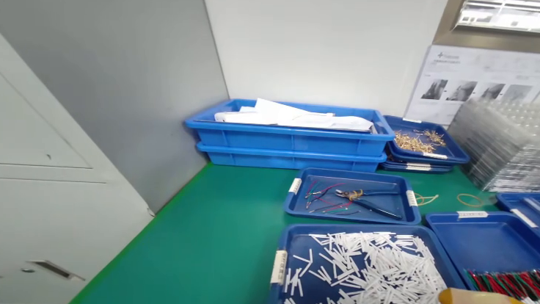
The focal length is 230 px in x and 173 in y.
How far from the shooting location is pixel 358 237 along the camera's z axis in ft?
0.95

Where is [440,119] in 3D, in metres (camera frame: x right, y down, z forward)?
(0.442, -0.125, 0.559)

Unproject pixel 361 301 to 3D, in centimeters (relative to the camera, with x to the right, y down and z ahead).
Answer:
(9.3, 21.3, 19.9)

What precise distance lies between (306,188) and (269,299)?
0.26m

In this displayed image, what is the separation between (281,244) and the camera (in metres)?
0.28

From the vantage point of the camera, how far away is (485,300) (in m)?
0.09

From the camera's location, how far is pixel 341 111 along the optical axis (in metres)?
0.62

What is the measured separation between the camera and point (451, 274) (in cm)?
19.9

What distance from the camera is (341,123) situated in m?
0.55

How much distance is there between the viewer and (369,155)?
427 millimetres

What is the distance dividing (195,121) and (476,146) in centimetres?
56.6

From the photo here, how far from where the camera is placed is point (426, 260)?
23.2cm

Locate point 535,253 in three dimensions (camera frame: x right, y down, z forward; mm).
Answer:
(380, 188, 219)

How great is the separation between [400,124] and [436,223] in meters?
0.36

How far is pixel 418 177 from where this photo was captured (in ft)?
1.51
